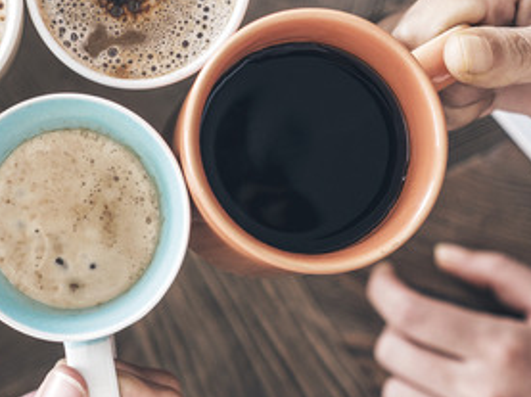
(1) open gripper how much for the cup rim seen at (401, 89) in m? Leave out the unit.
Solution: 0.087
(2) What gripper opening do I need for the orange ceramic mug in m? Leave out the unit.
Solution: 0.089
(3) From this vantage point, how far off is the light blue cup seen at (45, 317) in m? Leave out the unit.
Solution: 0.353
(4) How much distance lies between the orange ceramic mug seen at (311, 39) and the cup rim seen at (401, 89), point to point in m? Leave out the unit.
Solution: 0.035
